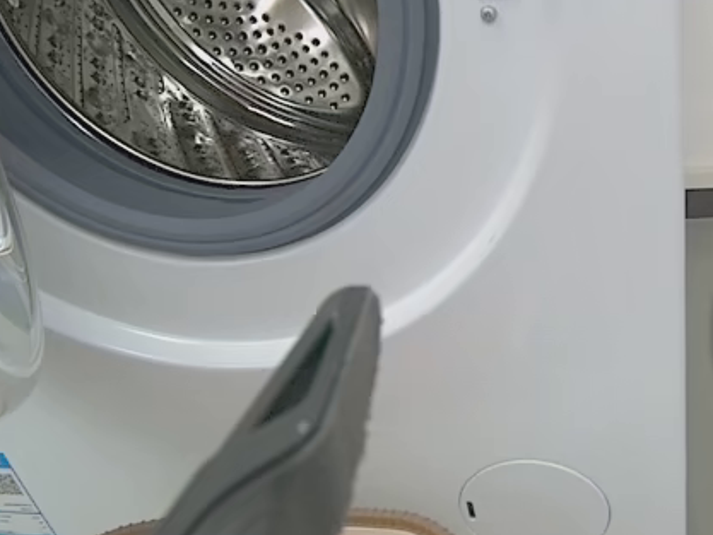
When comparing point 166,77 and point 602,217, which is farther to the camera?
point 166,77

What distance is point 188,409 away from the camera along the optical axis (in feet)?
2.171

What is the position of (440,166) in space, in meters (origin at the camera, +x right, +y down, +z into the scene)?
(0.050, -0.061, 0.511)

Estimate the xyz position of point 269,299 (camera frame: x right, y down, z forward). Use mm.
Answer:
(-58, 22, 602)

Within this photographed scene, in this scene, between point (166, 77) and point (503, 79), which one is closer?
point (503, 79)

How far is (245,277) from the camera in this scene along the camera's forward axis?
23.55 inches

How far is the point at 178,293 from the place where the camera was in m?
0.623

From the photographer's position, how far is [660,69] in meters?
0.420

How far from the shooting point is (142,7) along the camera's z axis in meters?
0.935

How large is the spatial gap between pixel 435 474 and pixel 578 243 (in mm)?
233

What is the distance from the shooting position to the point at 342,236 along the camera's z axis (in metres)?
0.560

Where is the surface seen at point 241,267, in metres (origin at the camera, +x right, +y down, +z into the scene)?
(-0.075, 0.000, 0.594)

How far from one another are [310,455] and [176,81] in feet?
2.949

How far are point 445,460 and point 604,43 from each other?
333 mm

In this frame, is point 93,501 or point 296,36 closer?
point 93,501

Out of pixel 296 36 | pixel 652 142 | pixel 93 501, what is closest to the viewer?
pixel 652 142

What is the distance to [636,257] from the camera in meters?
0.487

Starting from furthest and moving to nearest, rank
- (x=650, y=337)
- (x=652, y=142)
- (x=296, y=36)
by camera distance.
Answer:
(x=296, y=36)
(x=650, y=337)
(x=652, y=142)

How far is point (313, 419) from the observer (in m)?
0.092

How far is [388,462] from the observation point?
0.637 meters

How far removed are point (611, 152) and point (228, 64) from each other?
58.1cm

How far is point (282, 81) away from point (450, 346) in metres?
0.472

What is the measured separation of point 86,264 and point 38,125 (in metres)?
0.100
